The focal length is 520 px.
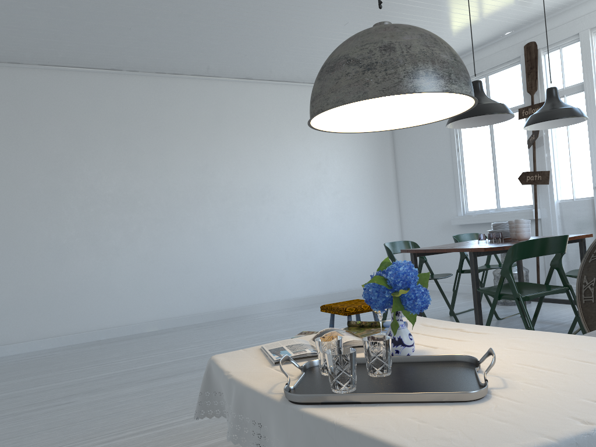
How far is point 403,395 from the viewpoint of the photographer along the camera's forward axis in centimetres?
139

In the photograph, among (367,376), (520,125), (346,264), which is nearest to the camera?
(367,376)

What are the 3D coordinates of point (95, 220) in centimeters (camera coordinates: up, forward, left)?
(17, 698, 274)

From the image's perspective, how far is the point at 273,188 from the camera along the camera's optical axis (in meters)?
8.28

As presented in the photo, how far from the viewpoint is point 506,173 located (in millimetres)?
7450

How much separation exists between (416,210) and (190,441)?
22.2ft

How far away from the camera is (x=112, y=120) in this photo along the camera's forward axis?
7.14 metres

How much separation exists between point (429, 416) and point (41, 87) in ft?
22.9

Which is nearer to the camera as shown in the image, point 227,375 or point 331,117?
point 227,375

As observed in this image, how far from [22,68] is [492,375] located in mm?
7017

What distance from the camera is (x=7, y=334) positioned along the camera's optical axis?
6.43 m

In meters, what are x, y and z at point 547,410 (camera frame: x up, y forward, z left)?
(-0.43, 1.26, -0.61)

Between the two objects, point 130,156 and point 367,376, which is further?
point 130,156

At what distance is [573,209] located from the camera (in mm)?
6583

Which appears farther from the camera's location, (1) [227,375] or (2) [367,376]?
(1) [227,375]

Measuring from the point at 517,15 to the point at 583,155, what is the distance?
1941 millimetres

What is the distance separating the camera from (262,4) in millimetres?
5560

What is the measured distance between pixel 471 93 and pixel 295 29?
5059 mm

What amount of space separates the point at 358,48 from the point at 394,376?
3.45ft

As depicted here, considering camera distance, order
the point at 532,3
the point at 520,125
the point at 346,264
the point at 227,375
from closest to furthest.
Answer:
the point at 227,375 < the point at 532,3 < the point at 520,125 < the point at 346,264

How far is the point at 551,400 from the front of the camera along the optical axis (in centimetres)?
132

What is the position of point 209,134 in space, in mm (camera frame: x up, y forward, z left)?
(1484, 7803, 1342)

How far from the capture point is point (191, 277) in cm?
757
